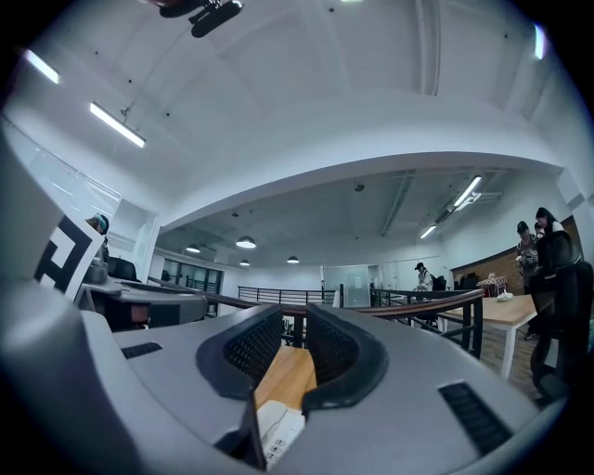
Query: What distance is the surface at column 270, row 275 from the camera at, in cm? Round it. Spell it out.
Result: seven hundred fourteen centimetres
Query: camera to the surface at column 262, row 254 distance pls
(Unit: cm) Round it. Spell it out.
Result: seven hundred nineteen centimetres
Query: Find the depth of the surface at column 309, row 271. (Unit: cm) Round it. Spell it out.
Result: six hundred seventy-seven centimetres
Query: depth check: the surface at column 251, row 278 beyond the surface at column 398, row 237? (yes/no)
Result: yes
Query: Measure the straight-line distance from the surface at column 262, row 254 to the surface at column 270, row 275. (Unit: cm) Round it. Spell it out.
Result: one hundred sixteen centimetres
